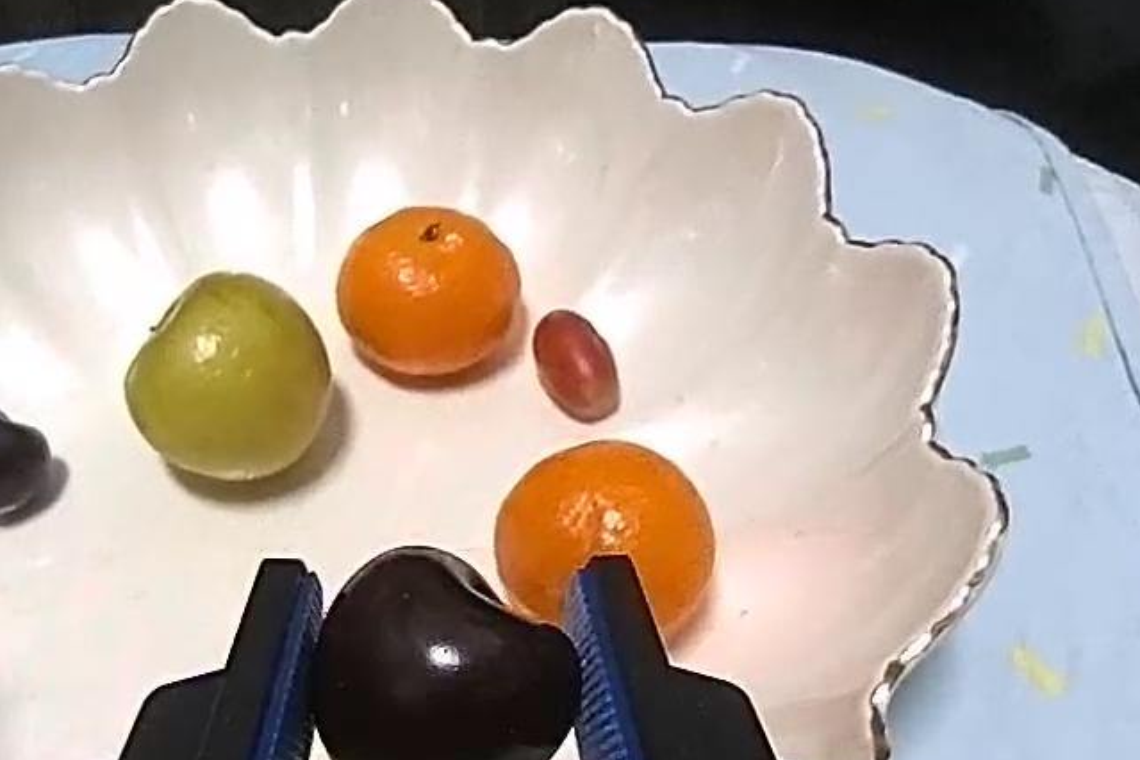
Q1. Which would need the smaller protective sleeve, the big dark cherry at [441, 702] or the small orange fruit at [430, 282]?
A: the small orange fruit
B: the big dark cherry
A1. B: the big dark cherry

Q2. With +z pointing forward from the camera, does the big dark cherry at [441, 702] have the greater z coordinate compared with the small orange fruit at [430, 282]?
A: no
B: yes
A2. A: no

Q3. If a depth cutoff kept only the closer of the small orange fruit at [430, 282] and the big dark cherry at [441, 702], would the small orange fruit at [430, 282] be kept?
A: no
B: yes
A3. A: no

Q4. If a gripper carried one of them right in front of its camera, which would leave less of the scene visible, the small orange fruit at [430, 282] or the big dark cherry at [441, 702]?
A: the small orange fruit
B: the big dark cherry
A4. A: the small orange fruit

